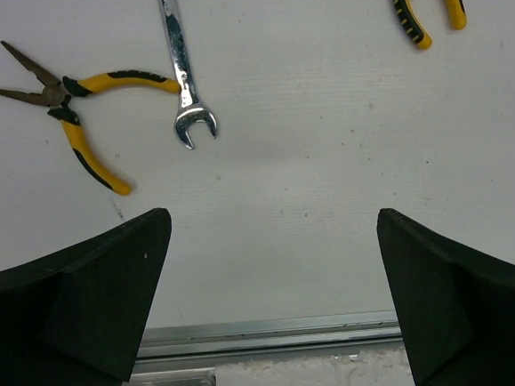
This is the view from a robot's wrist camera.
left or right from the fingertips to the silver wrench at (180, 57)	left
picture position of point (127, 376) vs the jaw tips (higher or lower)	lower
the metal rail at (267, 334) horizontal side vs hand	left
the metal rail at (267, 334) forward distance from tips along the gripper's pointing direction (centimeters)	1.6
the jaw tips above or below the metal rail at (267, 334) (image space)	above
